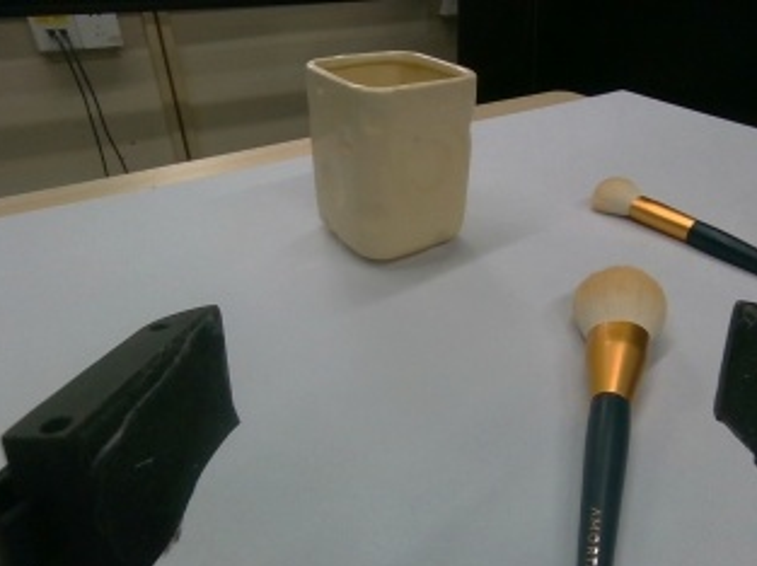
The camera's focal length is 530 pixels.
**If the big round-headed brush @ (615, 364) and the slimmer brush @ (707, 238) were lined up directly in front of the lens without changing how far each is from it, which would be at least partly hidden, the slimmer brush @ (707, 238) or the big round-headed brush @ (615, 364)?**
The slimmer brush

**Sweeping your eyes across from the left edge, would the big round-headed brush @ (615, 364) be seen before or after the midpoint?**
After

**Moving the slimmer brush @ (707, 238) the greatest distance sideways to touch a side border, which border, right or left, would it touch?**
Left

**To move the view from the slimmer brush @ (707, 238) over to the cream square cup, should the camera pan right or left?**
Left

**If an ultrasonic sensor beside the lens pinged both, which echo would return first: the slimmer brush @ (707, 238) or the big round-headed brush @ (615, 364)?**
The big round-headed brush

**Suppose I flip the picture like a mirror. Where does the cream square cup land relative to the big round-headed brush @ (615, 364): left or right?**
Right

